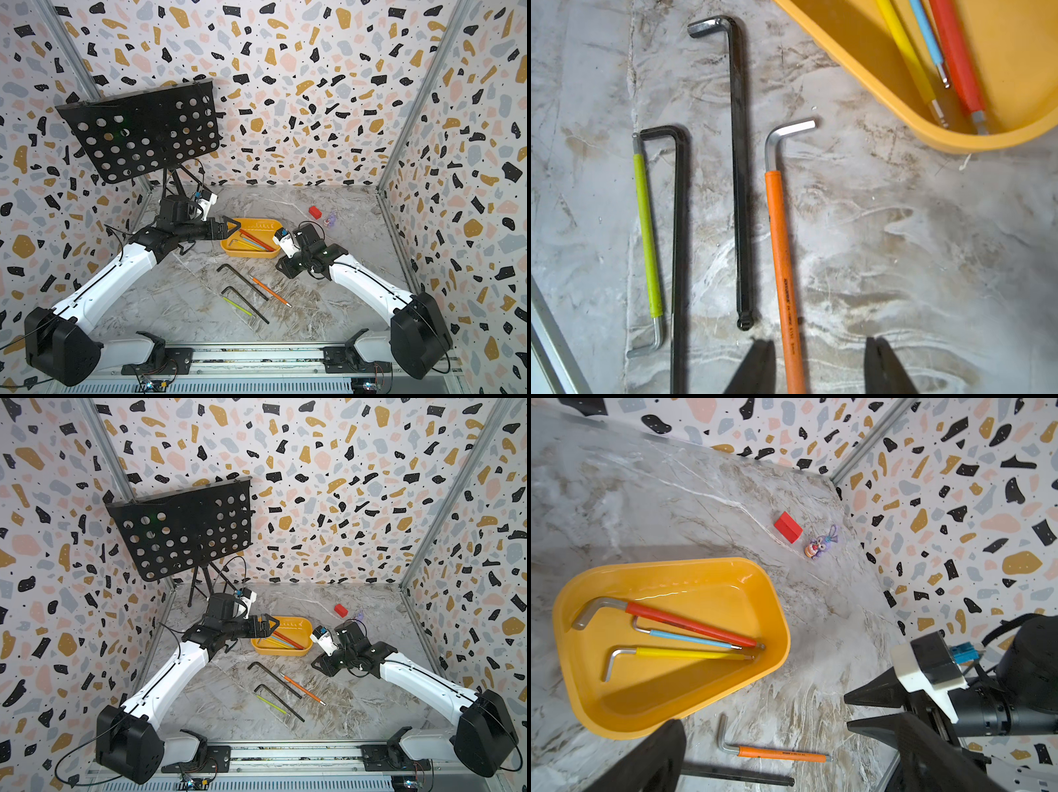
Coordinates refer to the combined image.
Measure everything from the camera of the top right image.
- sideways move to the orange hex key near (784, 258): 0.026 m to the left
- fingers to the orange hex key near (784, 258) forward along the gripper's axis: 0.109 m
